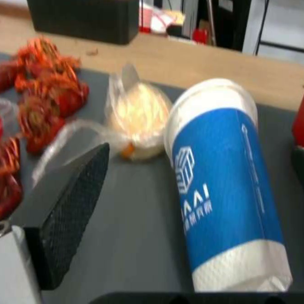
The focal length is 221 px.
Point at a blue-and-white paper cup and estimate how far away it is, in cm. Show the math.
Position in the image: (223, 181)
Edge pixels: (179, 199), (269, 181)
Size in the image = √((269 − 179)² + (199 − 181)²) = 92 px
Real size ≈ 6.8 cm
Distance = focal length × real size ÷ size in the image = 221 × 6.8 ÷ 92 = 16.3 cm
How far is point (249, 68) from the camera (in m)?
0.490
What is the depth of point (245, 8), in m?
2.193
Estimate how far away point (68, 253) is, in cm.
8.3
